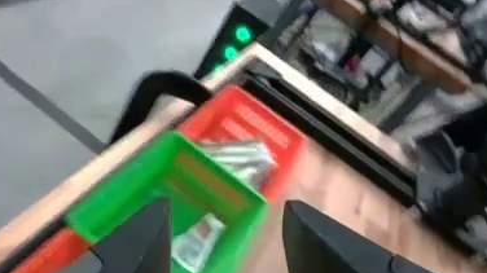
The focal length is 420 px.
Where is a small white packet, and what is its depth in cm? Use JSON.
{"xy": [192, 245], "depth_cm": 36.9}
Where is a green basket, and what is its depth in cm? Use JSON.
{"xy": [172, 171], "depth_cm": 40.1}
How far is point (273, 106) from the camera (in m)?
0.63
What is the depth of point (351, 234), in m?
0.08
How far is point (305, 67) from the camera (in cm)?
254.7
